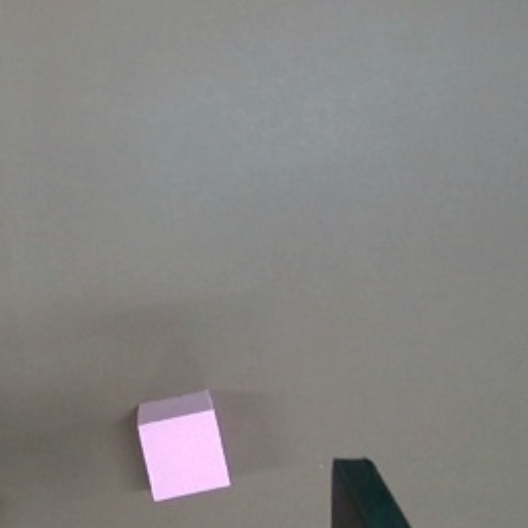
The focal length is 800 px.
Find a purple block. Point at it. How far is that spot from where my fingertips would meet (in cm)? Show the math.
Where the fingertips would meet: pixel (100, 475), depth ≈ 16.4 cm
Purple block: pixel (177, 428), depth ≈ 60.6 cm
Forward = object depth - fingertip depth = 60.6 - 16.4 = 44.2 cm
Right of the fingertips ≈ 3.0 cm
Down from the fingertips ≈ 12.5 cm
Total distance = sqrt(forward^2 + right^2 + down^2) = sqrt(44.2^2 + 3.0^2 + 12.5^2) = 46.0 cm
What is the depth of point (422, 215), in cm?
66.5
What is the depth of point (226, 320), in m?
0.667
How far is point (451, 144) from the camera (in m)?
0.665
